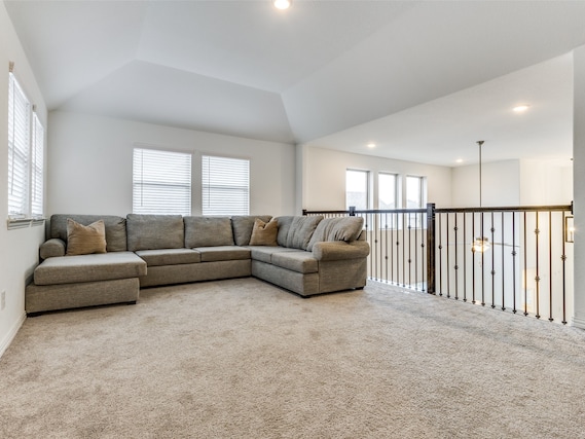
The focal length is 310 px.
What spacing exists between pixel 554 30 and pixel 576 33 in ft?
0.53

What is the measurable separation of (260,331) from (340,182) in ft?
15.9

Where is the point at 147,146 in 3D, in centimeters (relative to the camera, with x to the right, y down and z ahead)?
(-230, -116, 510)

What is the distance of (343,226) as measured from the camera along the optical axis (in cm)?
390

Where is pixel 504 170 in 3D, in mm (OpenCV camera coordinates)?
(5076, -1181, 7347)

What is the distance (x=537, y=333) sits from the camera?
2.40 meters

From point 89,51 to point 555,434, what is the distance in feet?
14.9

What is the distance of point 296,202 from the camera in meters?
6.48

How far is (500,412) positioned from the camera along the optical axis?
143 centimetres

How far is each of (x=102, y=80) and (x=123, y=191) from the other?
1.58 meters

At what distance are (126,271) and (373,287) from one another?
293 cm

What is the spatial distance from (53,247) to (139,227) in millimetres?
1103

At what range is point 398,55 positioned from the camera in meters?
3.38

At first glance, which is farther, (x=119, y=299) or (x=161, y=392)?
(x=119, y=299)

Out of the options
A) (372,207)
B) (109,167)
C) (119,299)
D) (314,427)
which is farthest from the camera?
(372,207)

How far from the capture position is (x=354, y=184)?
285 inches

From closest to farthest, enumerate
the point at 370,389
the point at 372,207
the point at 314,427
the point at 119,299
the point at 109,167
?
the point at 314,427, the point at 370,389, the point at 119,299, the point at 109,167, the point at 372,207

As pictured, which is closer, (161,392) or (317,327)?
(161,392)

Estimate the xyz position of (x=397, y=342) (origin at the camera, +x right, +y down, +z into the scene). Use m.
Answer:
(0.76, 0.90, 2.26)

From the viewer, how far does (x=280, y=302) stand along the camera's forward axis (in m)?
3.40

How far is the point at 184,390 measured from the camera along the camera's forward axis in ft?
5.53

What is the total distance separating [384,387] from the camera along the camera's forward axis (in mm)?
1666

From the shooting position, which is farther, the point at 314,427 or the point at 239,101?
the point at 239,101
